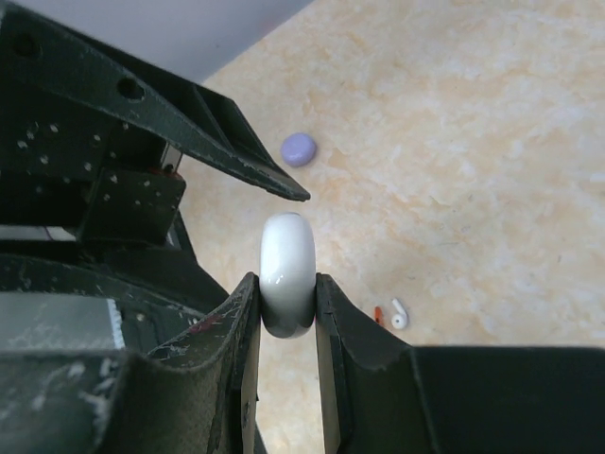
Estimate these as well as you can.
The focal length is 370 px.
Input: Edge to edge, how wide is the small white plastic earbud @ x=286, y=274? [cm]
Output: 2 cm
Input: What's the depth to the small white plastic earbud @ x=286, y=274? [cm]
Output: 12 cm
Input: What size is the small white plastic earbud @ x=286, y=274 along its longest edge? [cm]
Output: 5 cm
